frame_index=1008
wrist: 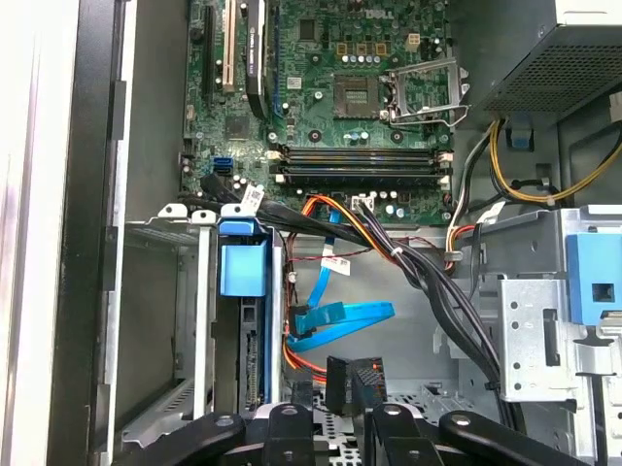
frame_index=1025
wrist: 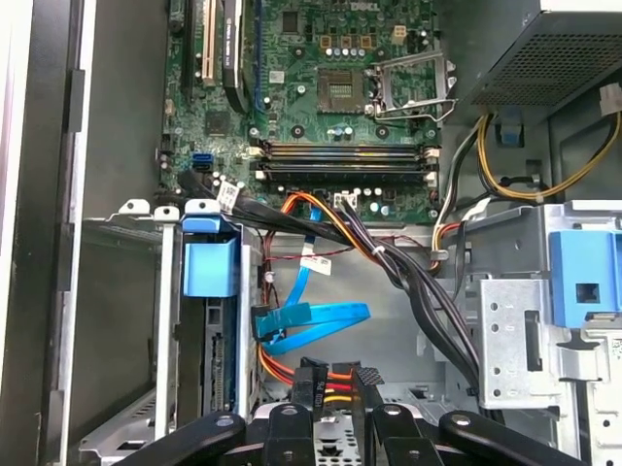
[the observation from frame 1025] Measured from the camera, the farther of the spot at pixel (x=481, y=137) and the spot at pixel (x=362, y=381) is the spot at pixel (x=481, y=137).
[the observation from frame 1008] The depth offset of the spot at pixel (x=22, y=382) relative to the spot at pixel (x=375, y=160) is -144 millimeters.
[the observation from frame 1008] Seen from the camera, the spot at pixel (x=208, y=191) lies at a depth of 323 millimeters.
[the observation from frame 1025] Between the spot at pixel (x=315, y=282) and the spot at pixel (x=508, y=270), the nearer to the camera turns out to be the spot at pixel (x=508, y=270).
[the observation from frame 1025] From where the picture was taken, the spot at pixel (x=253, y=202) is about 264 millimeters away.
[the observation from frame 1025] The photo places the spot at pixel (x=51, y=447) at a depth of 169 millimeters.
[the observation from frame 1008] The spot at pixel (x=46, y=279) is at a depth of 356 millimeters.
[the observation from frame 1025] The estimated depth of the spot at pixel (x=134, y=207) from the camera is 190 millimeters.
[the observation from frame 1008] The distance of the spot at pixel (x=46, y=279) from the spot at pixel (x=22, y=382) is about 194 millimeters.
